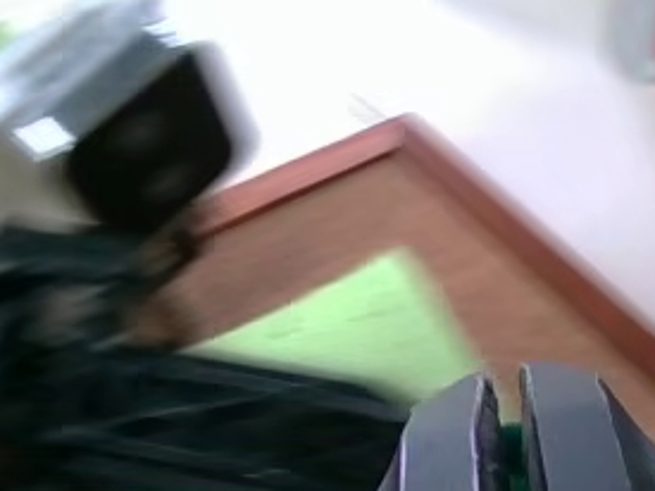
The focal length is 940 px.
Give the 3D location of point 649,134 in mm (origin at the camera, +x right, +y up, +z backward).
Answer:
(144, 50, -416)

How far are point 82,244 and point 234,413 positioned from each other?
40 mm

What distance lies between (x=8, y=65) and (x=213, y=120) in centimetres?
3.9

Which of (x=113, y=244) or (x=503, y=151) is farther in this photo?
(x=503, y=151)

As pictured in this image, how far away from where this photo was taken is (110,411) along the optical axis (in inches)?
6.01

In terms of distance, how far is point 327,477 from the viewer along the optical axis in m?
0.150

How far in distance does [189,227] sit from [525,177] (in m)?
0.216

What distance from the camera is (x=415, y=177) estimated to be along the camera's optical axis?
0.387 meters

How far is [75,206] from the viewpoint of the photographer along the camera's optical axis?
18.6 cm

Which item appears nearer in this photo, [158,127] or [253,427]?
[253,427]

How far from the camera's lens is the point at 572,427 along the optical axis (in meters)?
0.078

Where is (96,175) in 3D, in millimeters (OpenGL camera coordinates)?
(-43, 13, -185)

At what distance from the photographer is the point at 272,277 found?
13.74 inches

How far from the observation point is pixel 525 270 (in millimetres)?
351

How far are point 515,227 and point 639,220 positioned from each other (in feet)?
0.180

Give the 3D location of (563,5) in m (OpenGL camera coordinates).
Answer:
(0.121, 0.121, -0.484)

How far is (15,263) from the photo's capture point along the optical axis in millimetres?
158

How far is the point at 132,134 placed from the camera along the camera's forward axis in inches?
7.32

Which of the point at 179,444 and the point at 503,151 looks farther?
the point at 503,151

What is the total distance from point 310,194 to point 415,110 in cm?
7.3

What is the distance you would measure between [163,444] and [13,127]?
6.2 cm

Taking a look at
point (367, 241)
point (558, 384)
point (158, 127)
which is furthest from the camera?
point (367, 241)

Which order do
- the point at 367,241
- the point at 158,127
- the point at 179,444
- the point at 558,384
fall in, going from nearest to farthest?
the point at 558,384
the point at 179,444
the point at 158,127
the point at 367,241
